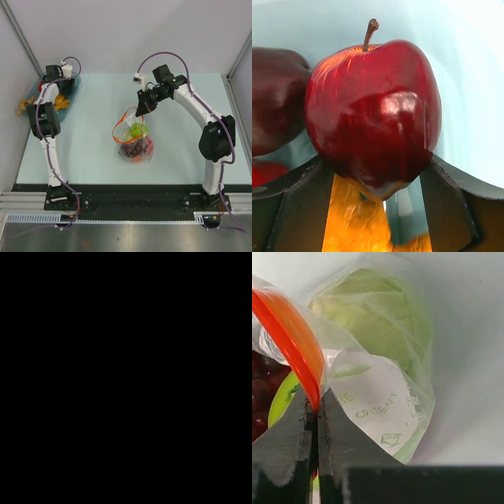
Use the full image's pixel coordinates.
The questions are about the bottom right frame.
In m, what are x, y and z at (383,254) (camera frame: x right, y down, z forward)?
(0.005, -0.103, 0.316)

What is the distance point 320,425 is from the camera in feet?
0.343

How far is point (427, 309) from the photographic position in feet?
1.001

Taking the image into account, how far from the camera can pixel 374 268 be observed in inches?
12.14

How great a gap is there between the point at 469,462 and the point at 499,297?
0.425ft

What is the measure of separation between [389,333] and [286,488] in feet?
0.760

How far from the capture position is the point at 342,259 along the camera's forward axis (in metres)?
0.332

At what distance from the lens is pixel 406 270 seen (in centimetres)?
31.0

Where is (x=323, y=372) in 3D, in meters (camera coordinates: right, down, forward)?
(-0.018, -0.002, 0.128)

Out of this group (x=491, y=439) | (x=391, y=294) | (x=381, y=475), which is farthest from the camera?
(x=491, y=439)

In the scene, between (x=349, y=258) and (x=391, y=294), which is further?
(x=349, y=258)

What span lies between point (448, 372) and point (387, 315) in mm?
74

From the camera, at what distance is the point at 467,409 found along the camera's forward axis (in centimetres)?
31.6

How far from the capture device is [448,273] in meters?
0.301

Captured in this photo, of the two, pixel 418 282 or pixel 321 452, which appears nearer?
pixel 321 452

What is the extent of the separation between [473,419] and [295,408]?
0.224 meters

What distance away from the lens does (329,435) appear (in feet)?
0.314
